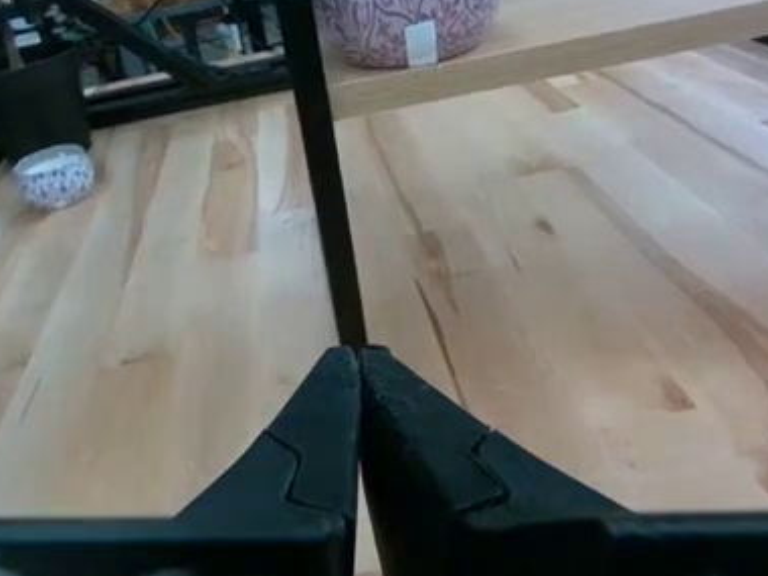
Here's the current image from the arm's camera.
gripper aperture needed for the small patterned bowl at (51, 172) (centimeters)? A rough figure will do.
6 centimeters, roughly.
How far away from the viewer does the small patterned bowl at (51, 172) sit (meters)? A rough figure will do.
About 0.54 meters from the camera.
